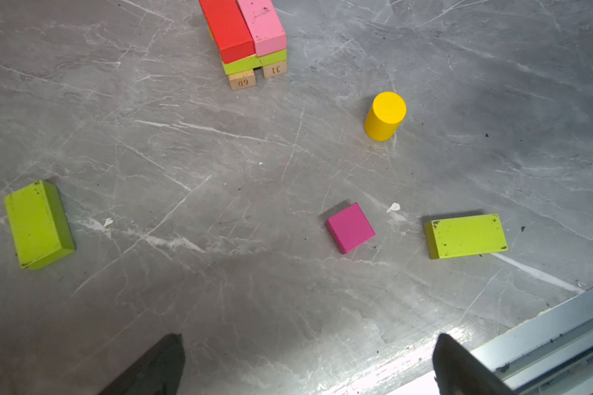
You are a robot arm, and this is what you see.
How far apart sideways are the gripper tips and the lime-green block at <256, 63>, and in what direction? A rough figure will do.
45 mm to the left.
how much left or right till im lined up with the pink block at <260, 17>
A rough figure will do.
39 mm to the left.
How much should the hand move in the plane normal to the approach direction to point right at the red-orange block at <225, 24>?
68 mm to the left, 114 mm up.
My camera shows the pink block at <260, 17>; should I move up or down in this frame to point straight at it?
Up.
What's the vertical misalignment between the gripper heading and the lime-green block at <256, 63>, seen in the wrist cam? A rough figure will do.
85 mm up.
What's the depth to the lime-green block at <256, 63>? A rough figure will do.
Roughly 245 mm.
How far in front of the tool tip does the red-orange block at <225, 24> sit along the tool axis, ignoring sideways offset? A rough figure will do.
Roughly 205 mm.
